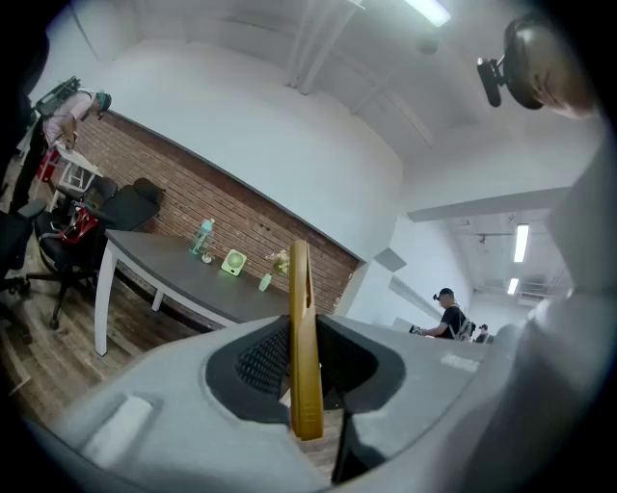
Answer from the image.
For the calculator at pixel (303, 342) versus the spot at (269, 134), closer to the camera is the calculator at pixel (303, 342).
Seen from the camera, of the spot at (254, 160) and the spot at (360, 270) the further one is the spot at (360, 270).
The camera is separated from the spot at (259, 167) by 115.5 centimetres.
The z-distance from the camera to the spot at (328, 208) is 138.1 centimetres.
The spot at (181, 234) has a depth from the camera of 104.7 centimetres.
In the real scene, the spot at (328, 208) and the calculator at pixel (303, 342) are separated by 136.9 centimetres, point to point.
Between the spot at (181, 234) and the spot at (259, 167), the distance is 91.8 centimetres.
